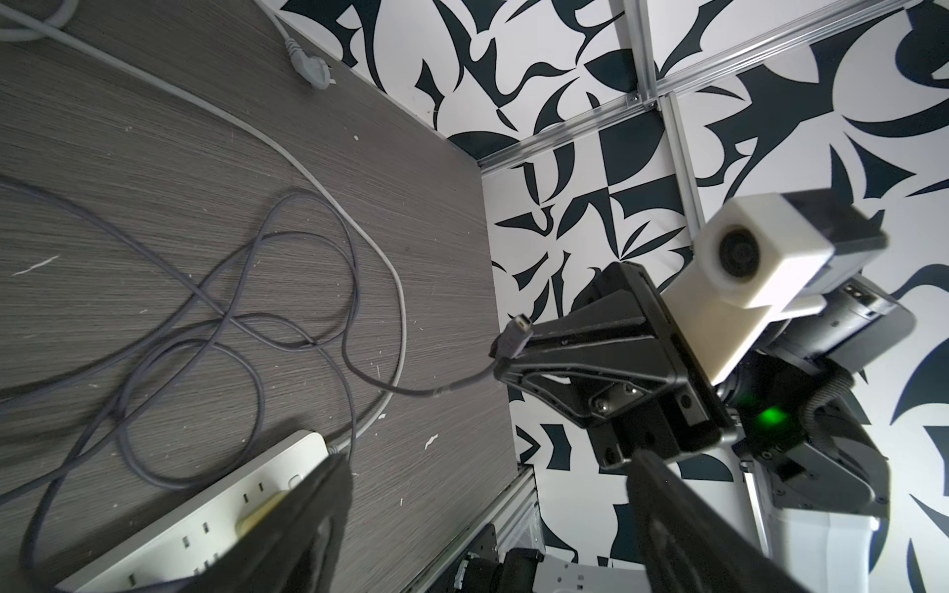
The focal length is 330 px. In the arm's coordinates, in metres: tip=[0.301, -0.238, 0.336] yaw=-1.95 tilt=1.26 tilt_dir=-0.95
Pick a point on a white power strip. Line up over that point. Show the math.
White power strip: at (173, 550)
Spot straight below the gripper: (108, 466)
Error right in the picture ≈ 0.045 m
Error up in the picture ≈ -0.051 m
Picture right, in the arm's axes = (cos(yaw), sin(yaw)) = (cos(-1.95), sin(-1.95)) = (-0.370, -0.929)
Picture up, in the arm's axes = (-sin(yaw), cos(yaw)) = (0.929, -0.370)
Move = error right × picture right + error up × picture up = 0.045 × (-0.370, -0.929) + (-0.051) × (0.929, -0.370) = (-0.064, -0.023) m
Target = tip + move = (0.301, -0.238) + (-0.064, -0.023) = (0.237, -0.261) m
Distance to move = √((-0.064)² + (-0.023)²) = 0.068 m
Already lined up (within 0.02 m)? 0.068 ≥ 0.02, so no
